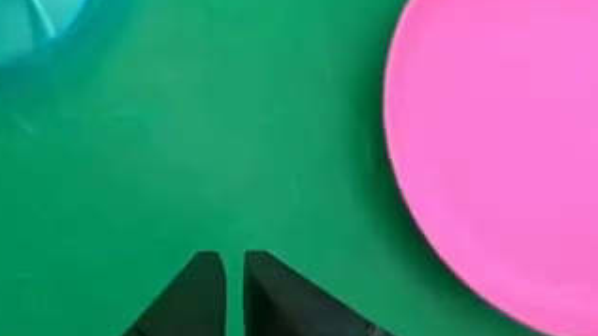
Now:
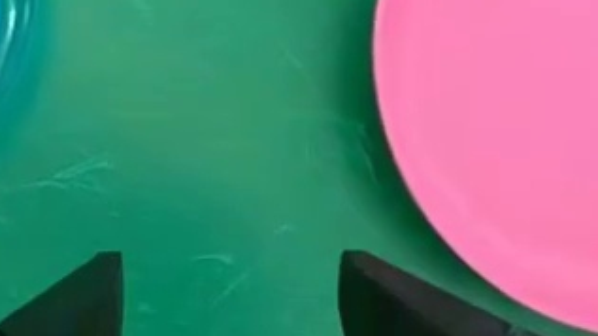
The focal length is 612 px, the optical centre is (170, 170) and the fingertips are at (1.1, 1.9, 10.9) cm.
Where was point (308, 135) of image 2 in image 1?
[325, 130]
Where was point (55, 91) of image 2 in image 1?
[127, 46]
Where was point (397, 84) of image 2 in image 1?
[403, 104]
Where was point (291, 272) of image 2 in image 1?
[288, 241]
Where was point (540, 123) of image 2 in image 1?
[523, 159]
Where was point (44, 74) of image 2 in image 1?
[122, 31]
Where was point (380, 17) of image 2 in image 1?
[397, 39]
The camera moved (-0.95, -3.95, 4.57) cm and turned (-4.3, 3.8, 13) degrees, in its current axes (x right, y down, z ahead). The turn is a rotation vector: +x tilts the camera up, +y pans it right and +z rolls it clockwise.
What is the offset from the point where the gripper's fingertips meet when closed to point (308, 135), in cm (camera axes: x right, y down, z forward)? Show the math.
Same point in image 1: (325, 130)
Lens distortion: small
Without the rotation = (325, 130) rotated by (4.3, -3.8, -13) degrees = (266, 56)
Disparity in y = 56 - 135 = -79 px
Pixels from centre = 56 - 170 = -114 px
Depth = (focal length × move down - pixels from centre × move ahead) / disparity = (612 × (-3.95) - (-114) × 4.57) / (-79) = (-2417.4 - (-520.98)) / (-79) = -1896.42 / (-79) = 24.0 cm
Right of the camera = (x - centre x) × depth / focal length = (308 - 170) × 24.0 / 612 = 5.4 cm
Down from the camera = (y - centre y) × depth / focal length = (135 - 170) × 24.0 / 612 = -1.4 cm
Offset = (right, down, depth) - fingertips = (5.4, -1.4, 24.0) - (1.1, 1.9, 10.9) = (4.3, -3.3, 13.1) cm
Is that point where the fingertips would close? no
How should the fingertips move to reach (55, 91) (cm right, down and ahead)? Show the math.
Same point in image 1: (127, 46)
Lens distortion: small
Without the rotation = (127, 46) rotated by (4.3, -3.8, -13) degrees = (52, 14)
Disparity in y = 14 - 91 = -77 px
Pixels from centre = 14 - 170 = -156 px
Depth = (focal length × move down - pixels from centre × move ahead) / disparity = (612 × (-3.95) - (-156) × 4.57) / (-77) = (-2417.4 - (-712.92)) / (-77) = -1704.48 / (-77) = 22.1 cm
Right of the camera = (x - centre x) × depth / focal length = (55 - 170) × 22.1 / 612 = -4.2 cm
Down from the camera = (y - centre y) × depth / focal length = (91 - 170) × 22.1 / 612 = -2.9 cm
Offset = (right, down, depth) - fingertips = (-4.2, -2.9, 22.1) - (1.1, 1.9, 10.9) = (-5.3, -4.8, 11.2) cm
Is that point where the fingertips would close? no
